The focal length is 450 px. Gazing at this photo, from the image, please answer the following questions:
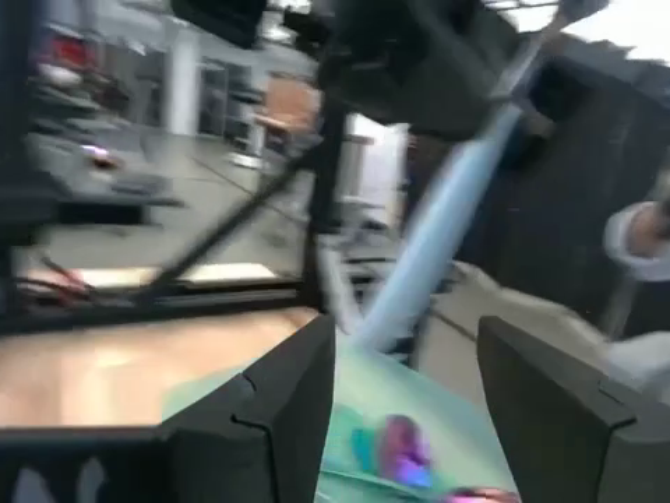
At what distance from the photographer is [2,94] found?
1.327ft

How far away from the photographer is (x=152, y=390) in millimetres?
423

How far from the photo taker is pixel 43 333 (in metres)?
0.486

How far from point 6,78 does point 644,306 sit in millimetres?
3551

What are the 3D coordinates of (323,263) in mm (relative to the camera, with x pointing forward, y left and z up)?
(630, 15, -17)

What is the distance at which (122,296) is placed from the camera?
21.44 inches

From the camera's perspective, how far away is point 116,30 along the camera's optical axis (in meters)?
3.664

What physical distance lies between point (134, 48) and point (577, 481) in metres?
4.378

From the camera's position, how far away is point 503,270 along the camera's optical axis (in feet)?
12.437

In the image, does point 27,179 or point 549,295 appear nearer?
point 27,179

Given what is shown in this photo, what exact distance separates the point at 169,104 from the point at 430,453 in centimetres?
423.5

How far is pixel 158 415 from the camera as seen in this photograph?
15.37 inches

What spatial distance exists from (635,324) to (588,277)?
1.471 ft

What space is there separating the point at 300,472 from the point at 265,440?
0.87 inches

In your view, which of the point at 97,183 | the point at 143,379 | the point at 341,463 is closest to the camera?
the point at 341,463

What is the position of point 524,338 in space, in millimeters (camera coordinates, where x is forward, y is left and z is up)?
(87, -37, -17)

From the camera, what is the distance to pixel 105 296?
0.543 metres

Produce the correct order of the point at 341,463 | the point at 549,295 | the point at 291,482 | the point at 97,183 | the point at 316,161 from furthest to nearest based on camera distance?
the point at 549,295, the point at 97,183, the point at 316,161, the point at 341,463, the point at 291,482

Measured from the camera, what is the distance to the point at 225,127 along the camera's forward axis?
429.5 cm

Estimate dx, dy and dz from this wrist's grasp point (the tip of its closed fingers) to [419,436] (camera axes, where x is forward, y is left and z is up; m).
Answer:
(0.254, -0.051, -0.131)

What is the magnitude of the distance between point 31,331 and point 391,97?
485mm

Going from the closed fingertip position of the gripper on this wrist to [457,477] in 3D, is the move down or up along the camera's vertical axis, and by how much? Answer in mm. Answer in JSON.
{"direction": "down", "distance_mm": 166}

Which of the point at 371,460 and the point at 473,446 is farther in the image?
the point at 473,446

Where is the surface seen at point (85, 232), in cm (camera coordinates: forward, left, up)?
(88.5, 46.8, 3.5)

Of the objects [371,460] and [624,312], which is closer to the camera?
[371,460]

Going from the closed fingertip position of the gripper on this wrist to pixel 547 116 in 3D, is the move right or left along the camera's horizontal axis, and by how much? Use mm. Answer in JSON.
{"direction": "right", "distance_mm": 87}

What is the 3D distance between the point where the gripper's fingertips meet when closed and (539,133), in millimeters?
158
